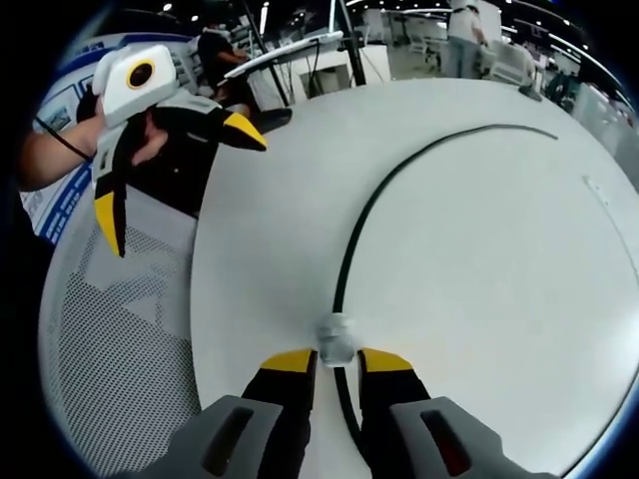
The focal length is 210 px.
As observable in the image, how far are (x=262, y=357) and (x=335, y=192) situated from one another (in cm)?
15.9

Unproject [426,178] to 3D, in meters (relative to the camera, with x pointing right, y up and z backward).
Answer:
(0.097, 0.070, -0.185)

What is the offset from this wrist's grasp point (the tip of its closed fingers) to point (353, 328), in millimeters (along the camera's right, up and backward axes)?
(12, 10, -5)

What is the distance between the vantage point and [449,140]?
0.699 feet

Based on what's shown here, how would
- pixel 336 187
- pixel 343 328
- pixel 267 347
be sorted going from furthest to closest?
pixel 336 187, pixel 267 347, pixel 343 328

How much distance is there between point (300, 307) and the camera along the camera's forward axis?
0.15 meters

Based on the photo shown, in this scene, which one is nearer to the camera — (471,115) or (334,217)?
(334,217)

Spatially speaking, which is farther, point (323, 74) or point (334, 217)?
point (323, 74)

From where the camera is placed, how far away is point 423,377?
0.10 metres

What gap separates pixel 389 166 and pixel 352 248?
0.11 metres

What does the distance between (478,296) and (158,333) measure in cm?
28.1

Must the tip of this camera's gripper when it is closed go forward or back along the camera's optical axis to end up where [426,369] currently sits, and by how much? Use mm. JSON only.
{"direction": "back", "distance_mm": 21}

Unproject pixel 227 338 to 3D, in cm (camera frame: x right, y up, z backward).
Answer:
(-8.2, -7.2, -14.4)

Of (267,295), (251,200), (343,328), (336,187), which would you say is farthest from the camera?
(251,200)

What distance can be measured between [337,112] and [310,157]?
0.473 ft

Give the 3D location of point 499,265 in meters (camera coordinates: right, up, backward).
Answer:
(0.131, -0.013, -0.123)

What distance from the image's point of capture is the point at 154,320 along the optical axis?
0.15m

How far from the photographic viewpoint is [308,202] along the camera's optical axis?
20.1 cm

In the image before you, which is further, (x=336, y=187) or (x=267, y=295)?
(x=336, y=187)

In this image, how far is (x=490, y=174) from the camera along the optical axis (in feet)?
0.56

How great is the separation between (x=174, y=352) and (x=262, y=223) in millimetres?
163

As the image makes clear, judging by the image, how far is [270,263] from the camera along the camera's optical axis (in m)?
0.17

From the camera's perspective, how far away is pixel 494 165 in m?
0.18

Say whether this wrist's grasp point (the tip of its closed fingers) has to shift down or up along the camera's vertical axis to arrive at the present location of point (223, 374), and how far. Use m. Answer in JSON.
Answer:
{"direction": "down", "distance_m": 0.036}

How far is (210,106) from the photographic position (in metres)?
0.14

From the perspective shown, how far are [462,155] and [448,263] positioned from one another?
150 mm

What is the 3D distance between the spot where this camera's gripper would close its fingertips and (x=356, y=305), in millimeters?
30
